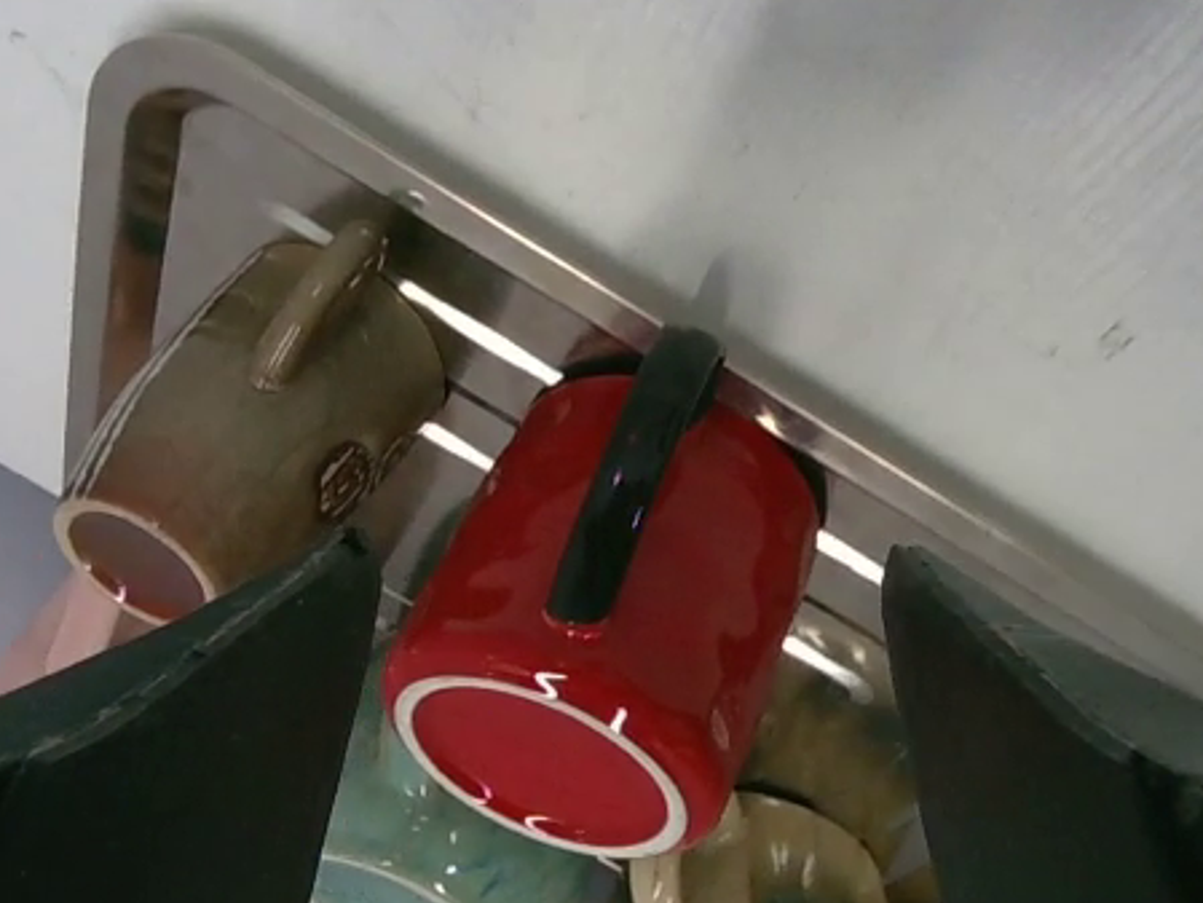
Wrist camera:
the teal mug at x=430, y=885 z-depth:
29.8 centimetres.
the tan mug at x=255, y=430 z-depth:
23.3 centimetres.
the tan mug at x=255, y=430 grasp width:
5.7 centimetres.
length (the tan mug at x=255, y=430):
9.6 centimetres.
